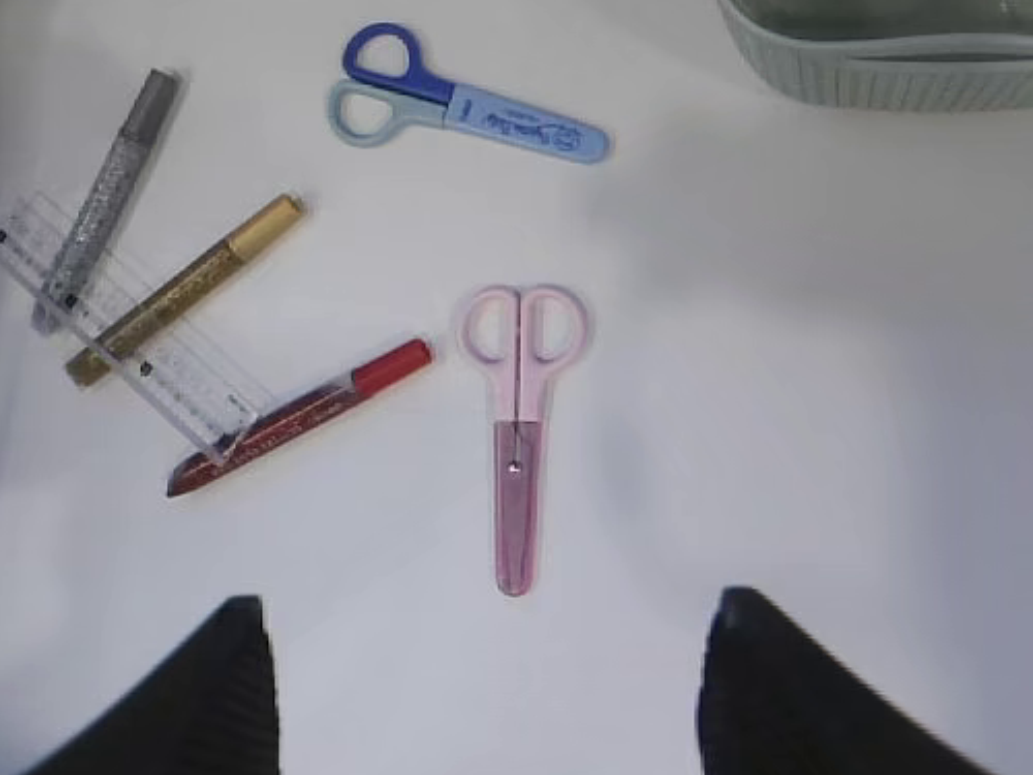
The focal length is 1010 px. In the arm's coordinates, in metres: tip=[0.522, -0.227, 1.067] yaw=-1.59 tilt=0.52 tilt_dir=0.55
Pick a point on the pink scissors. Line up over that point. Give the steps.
Pink scissors: at (521, 430)
Going straight down, the gripper lands at: (683, 479)
Offset right in the image ≈ -0.063 m
Offset up in the image ≈ 0.019 m
Image right, in the arm's axes = (cos(yaw), sin(yaw)) = (cos(-1.59), sin(-1.59)) = (-0.019, -1.000)
Image up, in the arm's axes = (-sin(yaw), cos(yaw)) = (1.000, -0.019)
Move = offset right * image right + offset up * image up = -0.063 * (-0.019, -1.000) + 0.019 * (1.000, -0.019) = (0.020, 0.063) m
Goal = tip + move = (0.522, -0.227) + (0.020, 0.063) = (0.542, -0.164) m
Distance to move = sqrt(0.020^2 + 0.063^2) = 0.066 m
Lined up before the move (within 0.02 m)? 0.066 >= 0.02, so no
